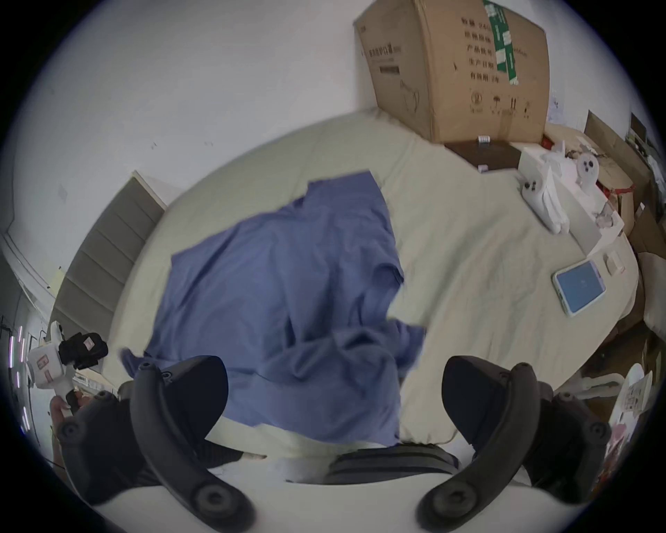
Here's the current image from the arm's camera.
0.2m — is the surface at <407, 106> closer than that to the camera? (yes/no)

No.

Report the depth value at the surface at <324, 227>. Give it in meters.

Approximately 0.349m.

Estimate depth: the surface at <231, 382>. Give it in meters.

Approximately 0.226m.

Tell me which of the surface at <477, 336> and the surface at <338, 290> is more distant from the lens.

The surface at <338, 290>.

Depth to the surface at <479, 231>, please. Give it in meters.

Approximately 0.259m.

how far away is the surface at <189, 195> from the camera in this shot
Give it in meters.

Approximately 0.865m.

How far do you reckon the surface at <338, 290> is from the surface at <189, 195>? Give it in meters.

Approximately 1.089m.

